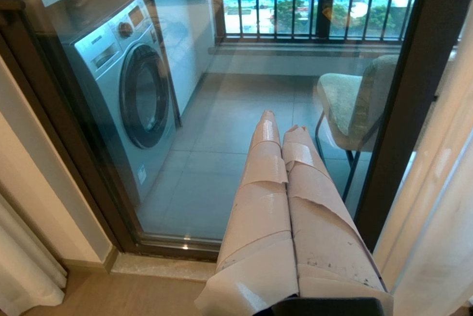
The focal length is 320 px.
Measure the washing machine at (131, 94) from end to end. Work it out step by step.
Physical size: about 46.3 cm
Opposite edges: (103, 20), (160, 168)
Size in pixels = sqrt((160 - 103)^2 + (168 - 20)^2) = 159 px
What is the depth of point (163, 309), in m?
1.140
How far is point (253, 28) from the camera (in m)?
0.673
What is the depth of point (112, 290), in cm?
120.3
